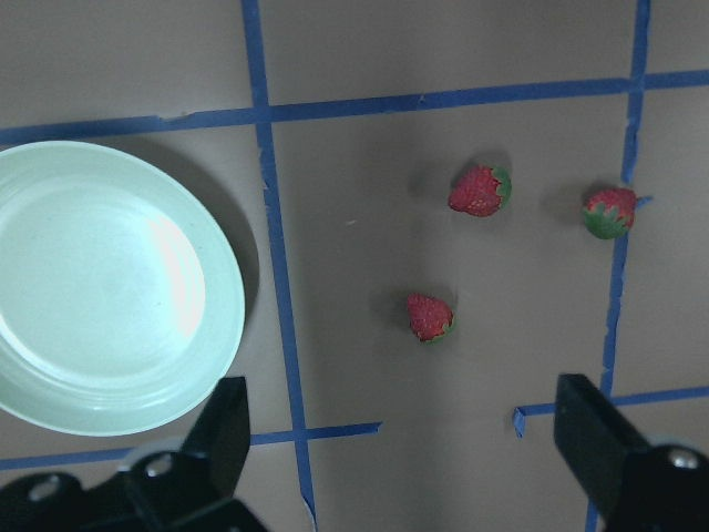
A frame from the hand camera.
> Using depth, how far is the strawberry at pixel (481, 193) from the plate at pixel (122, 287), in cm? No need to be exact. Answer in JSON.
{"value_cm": 24}
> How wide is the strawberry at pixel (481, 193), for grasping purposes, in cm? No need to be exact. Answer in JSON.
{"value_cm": 3}
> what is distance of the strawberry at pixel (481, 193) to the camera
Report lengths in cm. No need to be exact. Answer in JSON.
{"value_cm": 31}
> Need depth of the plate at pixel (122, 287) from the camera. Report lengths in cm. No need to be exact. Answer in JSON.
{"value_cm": 34}
